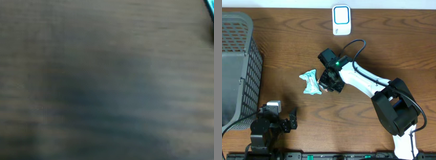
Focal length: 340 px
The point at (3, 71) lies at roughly 19.9 centimeters from the camera.
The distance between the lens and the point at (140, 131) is 19.4 centimeters.
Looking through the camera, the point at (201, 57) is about 21.9 centimeters away.
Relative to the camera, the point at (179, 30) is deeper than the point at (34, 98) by 3.1 centimeters.
